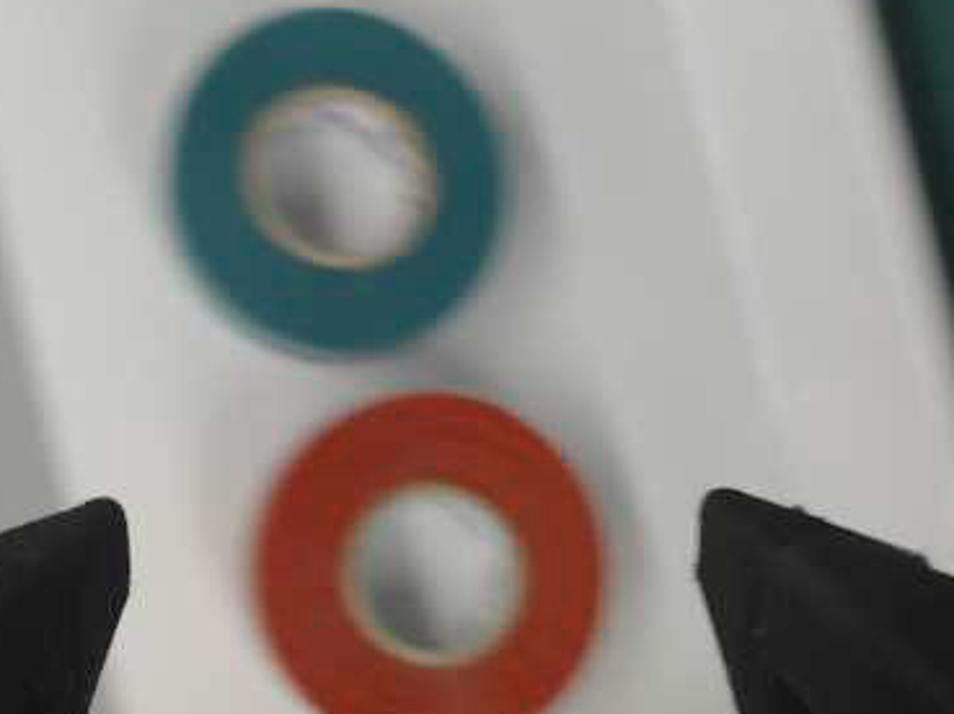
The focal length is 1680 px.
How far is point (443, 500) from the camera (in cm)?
35.6
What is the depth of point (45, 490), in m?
0.343
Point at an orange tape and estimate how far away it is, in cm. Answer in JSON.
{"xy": [417, 438], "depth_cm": 33.9}
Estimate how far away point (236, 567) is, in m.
0.350
